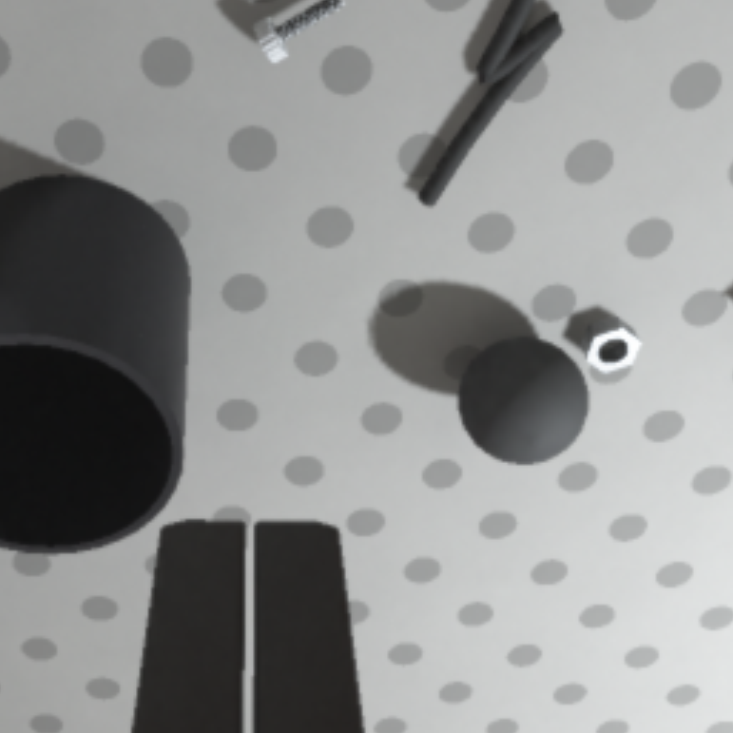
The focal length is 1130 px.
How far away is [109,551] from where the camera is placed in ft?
1.44

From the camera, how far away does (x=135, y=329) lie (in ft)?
0.97

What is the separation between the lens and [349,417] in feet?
1.34

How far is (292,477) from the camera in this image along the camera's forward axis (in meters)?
0.42

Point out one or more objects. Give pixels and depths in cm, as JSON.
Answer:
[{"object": "bolt", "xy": [292, 27], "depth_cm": 31.3}, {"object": "ball", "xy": [523, 400], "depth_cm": 36.4}, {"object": "nut", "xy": [617, 352], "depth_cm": 40.0}, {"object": "mug", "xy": [47, 409], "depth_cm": 36.4}]
